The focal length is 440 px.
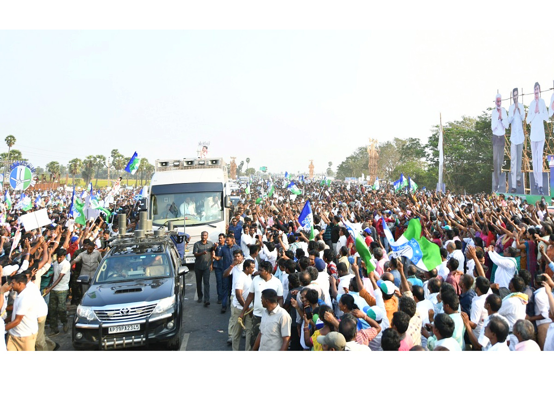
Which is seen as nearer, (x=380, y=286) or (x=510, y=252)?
(x=380, y=286)

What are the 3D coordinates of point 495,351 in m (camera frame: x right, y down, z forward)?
(1.98, 1.31, 3.96)

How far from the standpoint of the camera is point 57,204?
2534cm

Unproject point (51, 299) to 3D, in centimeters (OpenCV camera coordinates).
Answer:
(-397, 163, 770)

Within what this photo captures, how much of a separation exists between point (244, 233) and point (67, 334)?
4.60 metres

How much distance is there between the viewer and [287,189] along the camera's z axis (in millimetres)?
42344

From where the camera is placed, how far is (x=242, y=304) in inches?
253

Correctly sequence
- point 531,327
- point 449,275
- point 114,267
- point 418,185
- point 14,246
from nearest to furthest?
1. point 531,327
2. point 449,275
3. point 114,267
4. point 14,246
5. point 418,185

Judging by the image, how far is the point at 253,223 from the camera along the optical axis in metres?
12.3

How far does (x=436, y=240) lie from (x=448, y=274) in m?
2.69

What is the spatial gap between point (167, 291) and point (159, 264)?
960mm

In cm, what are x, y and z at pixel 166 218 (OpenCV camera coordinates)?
(-336, 33, 1331)

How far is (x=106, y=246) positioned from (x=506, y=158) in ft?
109

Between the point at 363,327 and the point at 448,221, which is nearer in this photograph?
the point at 363,327

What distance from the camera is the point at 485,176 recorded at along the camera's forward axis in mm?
37812

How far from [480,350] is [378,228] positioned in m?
8.34

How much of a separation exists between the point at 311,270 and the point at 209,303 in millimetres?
4366

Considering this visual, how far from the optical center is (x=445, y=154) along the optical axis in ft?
134

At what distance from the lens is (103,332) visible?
628cm

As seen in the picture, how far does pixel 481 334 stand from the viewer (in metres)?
4.59

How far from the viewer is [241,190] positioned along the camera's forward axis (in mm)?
46031

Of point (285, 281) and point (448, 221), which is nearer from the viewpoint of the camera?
point (285, 281)

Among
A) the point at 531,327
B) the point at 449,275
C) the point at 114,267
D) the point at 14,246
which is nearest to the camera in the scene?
the point at 531,327
